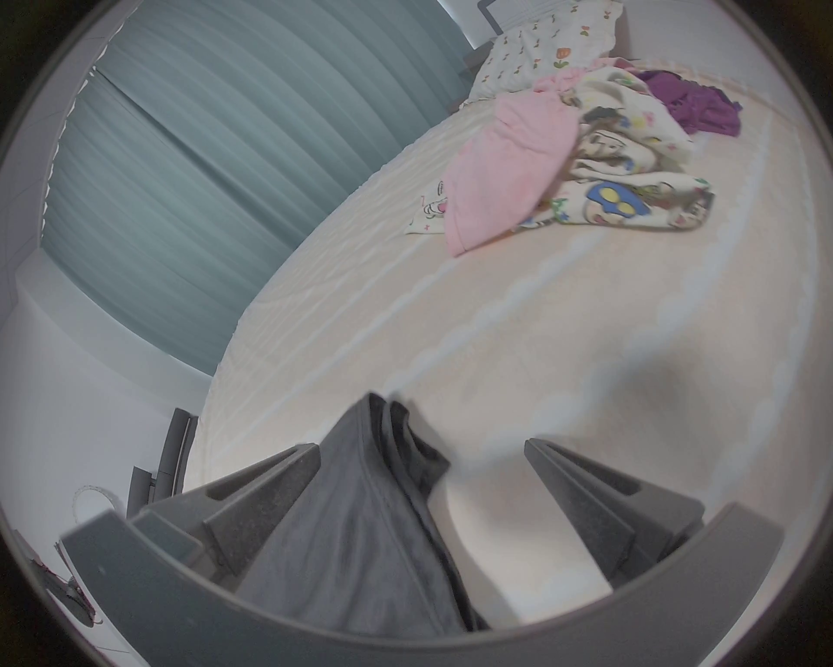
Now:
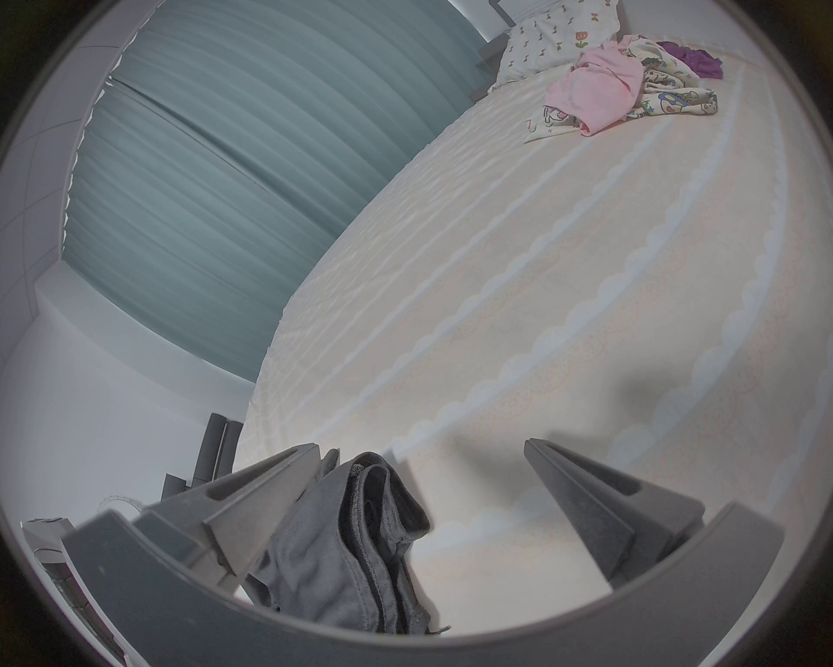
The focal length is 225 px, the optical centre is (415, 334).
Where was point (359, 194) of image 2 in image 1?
[320, 207]
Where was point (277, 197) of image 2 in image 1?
[240, 205]
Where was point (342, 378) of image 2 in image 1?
[235, 451]
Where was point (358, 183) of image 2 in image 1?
[321, 195]
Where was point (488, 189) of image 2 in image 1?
[346, 303]
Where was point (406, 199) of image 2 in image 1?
[325, 253]
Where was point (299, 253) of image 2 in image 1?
[260, 261]
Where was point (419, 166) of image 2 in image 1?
[360, 201]
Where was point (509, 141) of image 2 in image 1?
[405, 218]
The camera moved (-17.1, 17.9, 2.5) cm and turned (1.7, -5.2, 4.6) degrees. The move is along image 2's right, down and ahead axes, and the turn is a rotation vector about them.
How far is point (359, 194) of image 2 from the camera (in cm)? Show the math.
Same point in image 1: (320, 207)
Lens distortion: too large to triangulate
Depth by eye ≈ 123.7 cm
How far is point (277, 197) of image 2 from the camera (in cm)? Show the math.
Same point in image 1: (240, 205)
Lens distortion: too large to triangulate
Depth by eye ≈ 110.6 cm
